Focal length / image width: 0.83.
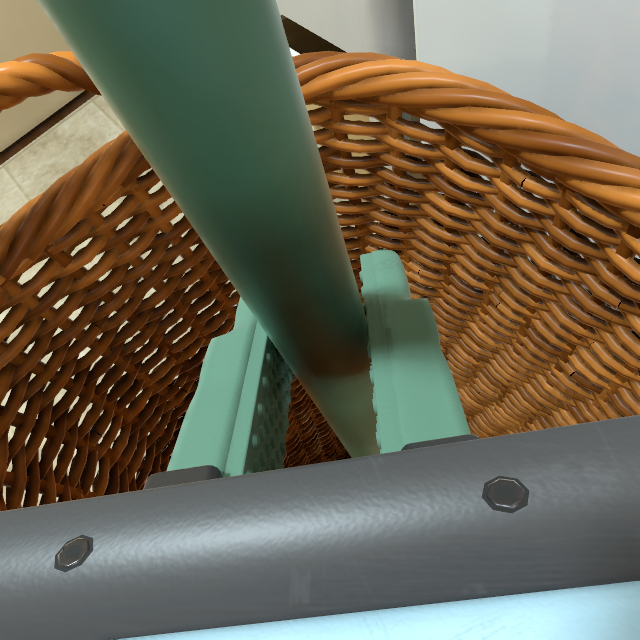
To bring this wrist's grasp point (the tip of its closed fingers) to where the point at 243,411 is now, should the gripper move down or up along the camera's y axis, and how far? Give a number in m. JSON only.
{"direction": "down", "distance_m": 0.025}

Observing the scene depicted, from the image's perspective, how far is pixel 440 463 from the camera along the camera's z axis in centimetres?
6.3

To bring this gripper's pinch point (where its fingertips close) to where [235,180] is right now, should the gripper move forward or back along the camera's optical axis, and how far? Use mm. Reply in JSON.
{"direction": "back", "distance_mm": 88}

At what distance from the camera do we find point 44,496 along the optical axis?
33.8cm

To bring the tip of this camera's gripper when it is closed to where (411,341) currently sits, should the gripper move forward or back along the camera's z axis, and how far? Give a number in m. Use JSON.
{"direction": "back", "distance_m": 0.047}

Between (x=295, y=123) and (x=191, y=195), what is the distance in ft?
0.05

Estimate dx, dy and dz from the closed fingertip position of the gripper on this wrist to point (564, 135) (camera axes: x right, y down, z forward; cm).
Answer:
(10.3, -7.1, 7.6)

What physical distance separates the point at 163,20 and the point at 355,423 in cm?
12.7

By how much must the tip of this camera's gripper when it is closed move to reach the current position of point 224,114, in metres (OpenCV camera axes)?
(-0.012, -0.014, -0.096)

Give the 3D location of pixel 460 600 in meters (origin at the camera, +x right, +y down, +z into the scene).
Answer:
(0.013, 0.026, 0.049)

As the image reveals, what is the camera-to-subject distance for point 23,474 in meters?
0.32

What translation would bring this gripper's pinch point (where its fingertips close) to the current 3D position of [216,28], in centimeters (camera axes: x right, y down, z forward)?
(-1.2, -1.9, -10.3)

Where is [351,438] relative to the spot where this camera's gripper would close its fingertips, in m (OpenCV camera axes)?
(0.008, 0.046, 0.021)

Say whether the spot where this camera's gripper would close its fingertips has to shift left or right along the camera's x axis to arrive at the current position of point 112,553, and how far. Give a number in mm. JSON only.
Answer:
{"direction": "left", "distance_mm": 26}

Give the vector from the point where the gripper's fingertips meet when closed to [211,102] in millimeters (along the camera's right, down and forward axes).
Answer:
(-13, -14, -98)

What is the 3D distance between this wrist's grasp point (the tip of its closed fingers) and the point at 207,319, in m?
0.27

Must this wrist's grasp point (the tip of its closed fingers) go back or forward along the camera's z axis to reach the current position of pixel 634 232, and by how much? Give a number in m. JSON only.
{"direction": "forward", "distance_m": 0.075}

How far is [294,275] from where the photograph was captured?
0.09 m

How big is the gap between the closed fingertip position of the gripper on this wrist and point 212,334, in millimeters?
294

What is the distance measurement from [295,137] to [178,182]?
0.02m
